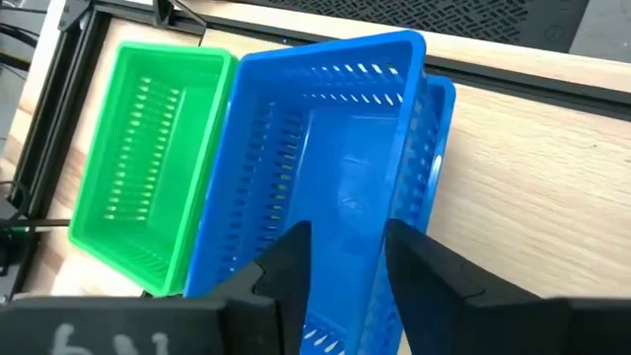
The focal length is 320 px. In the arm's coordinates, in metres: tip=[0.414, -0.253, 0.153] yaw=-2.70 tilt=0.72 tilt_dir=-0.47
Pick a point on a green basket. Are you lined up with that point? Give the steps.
Green basket: at (139, 205)
Spot straight below the gripper: (414, 235)
Gap right in the image: about -0.218 m
Gap up in the image: about 0.025 m
Image right, in the arm's axes = (cos(yaw), sin(yaw)) = (cos(-2.70), sin(-2.70)) = (-0.904, -0.427)
Image up, in the arm's axes = (-sin(yaw), cos(yaw)) = (0.427, -0.904)
Move = gap right * image right + gap up * image up = -0.218 * (-0.904, -0.427) + 0.025 * (0.427, -0.904) = (0.208, 0.070) m
Goal = tip + move = (0.414, -0.253) + (0.208, 0.070) = (0.622, -0.183) m
Distance to move = sqrt(0.208^2 + 0.070^2) = 0.219 m
Lined up (within 0.02 m)? 0.219 >= 0.02, so no
